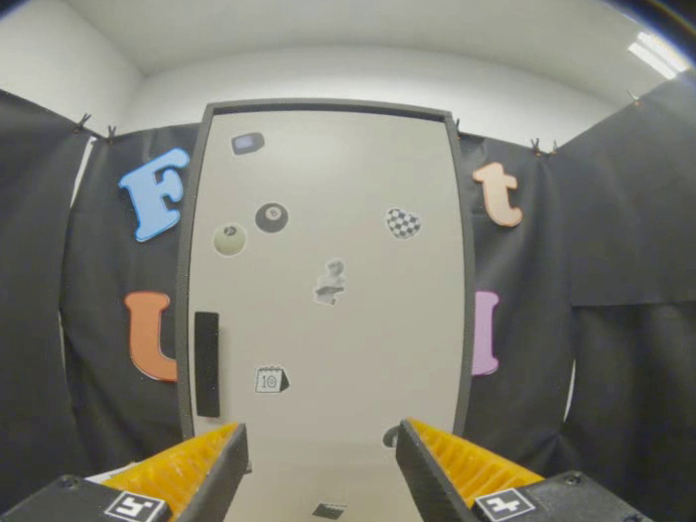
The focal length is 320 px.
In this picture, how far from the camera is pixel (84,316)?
800 millimeters
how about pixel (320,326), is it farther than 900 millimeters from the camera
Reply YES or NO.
NO
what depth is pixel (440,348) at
393 millimeters
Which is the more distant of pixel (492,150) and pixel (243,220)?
pixel (492,150)
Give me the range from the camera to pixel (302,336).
380 millimeters
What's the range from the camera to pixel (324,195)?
427 millimeters
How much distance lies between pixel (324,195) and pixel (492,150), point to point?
982 millimeters
